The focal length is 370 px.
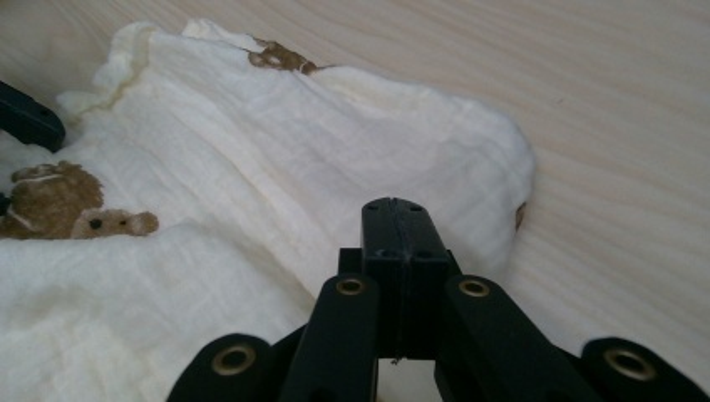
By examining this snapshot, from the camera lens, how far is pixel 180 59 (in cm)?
18.9

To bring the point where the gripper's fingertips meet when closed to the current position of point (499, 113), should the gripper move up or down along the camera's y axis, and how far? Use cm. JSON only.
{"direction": "up", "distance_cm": 4.4}

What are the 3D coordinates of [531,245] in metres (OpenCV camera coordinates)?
(0.067, 0.017, 0.137)

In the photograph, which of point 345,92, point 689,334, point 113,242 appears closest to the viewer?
point 689,334

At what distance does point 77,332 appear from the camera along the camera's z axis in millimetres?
135

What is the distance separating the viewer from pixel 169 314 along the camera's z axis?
0.444 feet

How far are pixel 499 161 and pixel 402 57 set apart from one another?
89 millimetres

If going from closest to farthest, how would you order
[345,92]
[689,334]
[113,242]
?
[689,334]
[113,242]
[345,92]

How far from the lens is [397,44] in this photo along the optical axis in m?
0.199

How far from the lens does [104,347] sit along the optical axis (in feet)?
0.432

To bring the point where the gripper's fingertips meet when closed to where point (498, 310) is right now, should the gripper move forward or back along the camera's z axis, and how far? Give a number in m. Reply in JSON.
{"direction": "back", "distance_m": 0.050}

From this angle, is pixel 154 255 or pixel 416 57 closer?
pixel 154 255

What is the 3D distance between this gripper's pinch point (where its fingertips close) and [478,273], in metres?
0.034

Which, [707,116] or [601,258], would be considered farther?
[707,116]

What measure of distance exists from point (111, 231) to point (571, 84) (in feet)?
0.725

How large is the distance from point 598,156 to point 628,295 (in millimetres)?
60

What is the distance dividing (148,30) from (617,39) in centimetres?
24.3

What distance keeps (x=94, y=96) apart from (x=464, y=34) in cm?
20.4

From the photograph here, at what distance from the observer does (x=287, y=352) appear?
61mm

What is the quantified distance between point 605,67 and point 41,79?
1.008ft

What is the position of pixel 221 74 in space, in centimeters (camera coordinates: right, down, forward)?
(-6.8, -6.5, 18.7)

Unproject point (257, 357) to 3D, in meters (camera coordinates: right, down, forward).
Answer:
(-0.015, 0.024, 0.056)

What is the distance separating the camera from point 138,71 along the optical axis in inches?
7.83

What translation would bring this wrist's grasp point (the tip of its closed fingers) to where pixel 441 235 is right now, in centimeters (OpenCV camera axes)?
(2.0, 0.5, 0.9)

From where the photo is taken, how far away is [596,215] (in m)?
0.142

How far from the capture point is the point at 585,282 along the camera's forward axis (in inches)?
5.10
